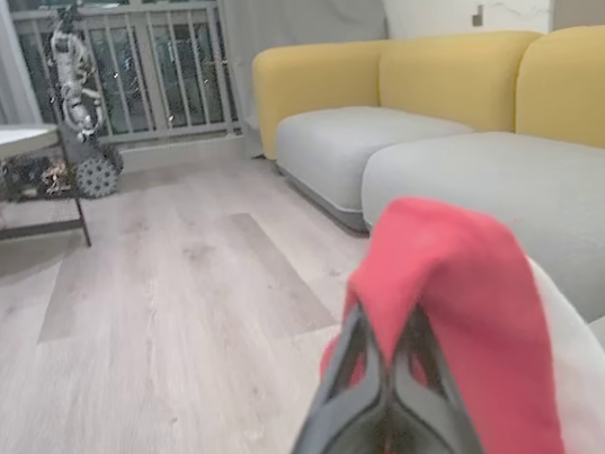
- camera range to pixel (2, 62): 339.4 cm
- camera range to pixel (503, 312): 10.7 cm
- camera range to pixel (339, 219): 227.6 cm
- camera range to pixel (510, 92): 199.2 cm
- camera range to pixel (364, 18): 367.7 cm
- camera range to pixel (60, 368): 141.6 cm
